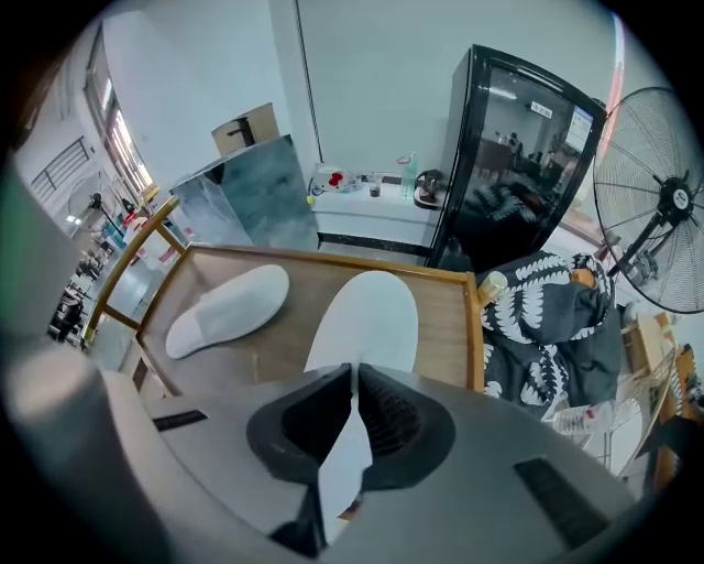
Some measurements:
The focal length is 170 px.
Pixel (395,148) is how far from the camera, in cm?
81.6 cm
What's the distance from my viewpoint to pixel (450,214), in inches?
18.4 in
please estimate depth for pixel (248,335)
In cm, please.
20.7 cm
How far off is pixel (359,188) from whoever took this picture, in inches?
39.5 in
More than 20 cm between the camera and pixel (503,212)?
Yes
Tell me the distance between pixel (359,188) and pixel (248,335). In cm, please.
107.5 cm
